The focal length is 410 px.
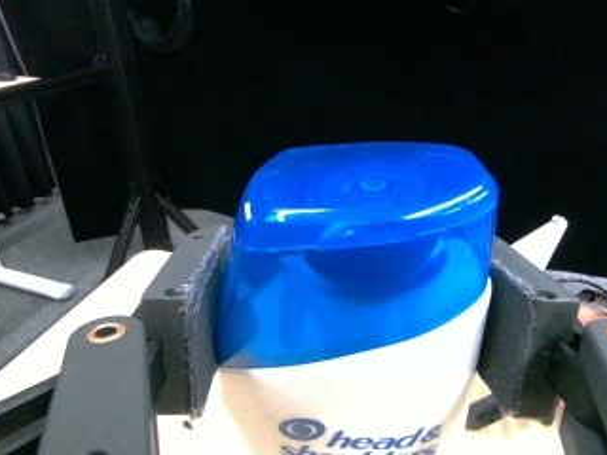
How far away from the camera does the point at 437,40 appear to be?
1.090m

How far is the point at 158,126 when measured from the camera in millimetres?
1516

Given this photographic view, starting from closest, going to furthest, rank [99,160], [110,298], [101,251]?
[110,298], [99,160], [101,251]

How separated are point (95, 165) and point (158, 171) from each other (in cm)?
22.5

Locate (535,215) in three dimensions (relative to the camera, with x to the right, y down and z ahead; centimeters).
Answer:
(70.8, -3.8, 125.3)

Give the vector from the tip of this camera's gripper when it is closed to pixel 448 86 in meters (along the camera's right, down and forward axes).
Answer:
(0.392, -0.398, 1.023)

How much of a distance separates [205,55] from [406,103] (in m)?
0.657

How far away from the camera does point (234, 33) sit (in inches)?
49.48

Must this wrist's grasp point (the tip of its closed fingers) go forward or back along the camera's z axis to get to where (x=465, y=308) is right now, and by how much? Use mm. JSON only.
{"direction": "back", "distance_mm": 37}

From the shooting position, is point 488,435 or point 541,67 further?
point 541,67

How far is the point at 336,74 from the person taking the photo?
121.9cm

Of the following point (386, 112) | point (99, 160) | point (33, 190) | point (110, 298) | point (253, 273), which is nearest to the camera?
point (253, 273)

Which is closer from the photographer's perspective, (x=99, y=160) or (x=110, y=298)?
(x=110, y=298)

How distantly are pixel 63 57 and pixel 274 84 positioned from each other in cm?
66.1

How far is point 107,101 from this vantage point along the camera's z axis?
140.4cm

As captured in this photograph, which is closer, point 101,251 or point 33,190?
point 101,251

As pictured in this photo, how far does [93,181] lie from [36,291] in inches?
18.91

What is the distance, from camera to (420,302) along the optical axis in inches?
2.81

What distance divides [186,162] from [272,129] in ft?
1.283

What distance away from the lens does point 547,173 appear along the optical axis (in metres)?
1.177

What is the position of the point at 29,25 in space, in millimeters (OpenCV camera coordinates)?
(-804, -592, 1193)

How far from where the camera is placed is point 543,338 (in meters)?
0.072

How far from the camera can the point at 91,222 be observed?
1.604 metres

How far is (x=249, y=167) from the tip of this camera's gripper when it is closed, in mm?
1413

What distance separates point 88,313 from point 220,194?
1140mm

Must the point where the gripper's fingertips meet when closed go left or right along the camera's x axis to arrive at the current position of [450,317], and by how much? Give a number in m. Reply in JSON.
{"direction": "right", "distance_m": 0.018}

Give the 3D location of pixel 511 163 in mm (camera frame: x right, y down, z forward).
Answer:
(604, -185, 1196)
